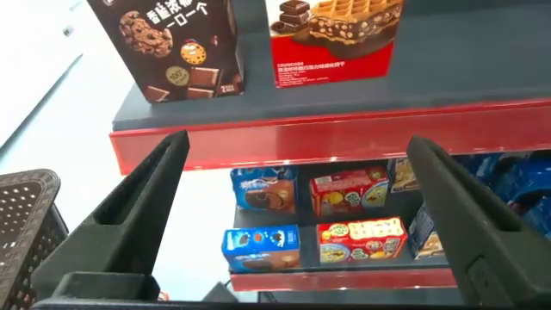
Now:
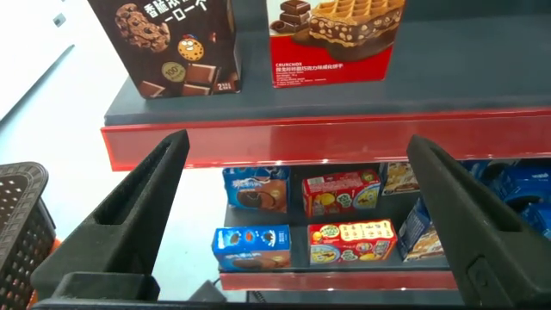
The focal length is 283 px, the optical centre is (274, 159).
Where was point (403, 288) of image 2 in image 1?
[416, 286]
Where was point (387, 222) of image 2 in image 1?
[397, 220]
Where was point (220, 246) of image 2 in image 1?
[230, 248]
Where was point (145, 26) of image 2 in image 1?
[148, 32]
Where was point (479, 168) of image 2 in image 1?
[491, 162]
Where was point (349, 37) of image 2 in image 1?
[350, 34]
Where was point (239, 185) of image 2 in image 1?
[247, 186]
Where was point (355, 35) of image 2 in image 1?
[356, 33]
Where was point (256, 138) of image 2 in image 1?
[261, 138]
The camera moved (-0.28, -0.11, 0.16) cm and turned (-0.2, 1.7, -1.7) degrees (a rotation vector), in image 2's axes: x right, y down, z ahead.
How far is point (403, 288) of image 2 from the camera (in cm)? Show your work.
Match in image 1: (416, 286)
Lens distortion: small
With the camera's turn undone = (416, 286) rotated by (0.2, -1.7, 1.7) degrees = (402, 287)
Parallax in x = 402 − 403 = -1 px, too small to triangulate
Depth ≈ 52.9 cm
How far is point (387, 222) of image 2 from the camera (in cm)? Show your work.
Match in image 1: (397, 220)
Lens distortion: small
With the camera's turn undone = (397, 220) rotated by (0.2, -1.7, 1.7) degrees = (385, 222)
Parallax in x = 385 − 387 = -2 px, too small to triangulate
Depth ≈ 47.4 cm
